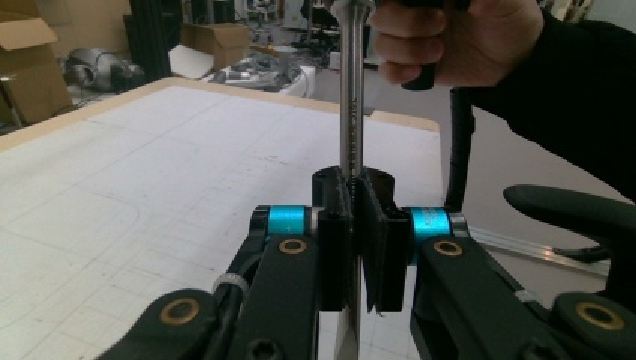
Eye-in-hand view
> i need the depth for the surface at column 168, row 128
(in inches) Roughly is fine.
Approx. 18 in.
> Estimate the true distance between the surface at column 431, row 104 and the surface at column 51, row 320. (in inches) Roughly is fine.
Approx. 102 in.
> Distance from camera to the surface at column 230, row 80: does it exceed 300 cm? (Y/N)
N.
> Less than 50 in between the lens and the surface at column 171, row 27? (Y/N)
N.
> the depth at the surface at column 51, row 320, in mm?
Approx. 213 mm.
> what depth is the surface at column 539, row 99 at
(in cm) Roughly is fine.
Approx. 25 cm.
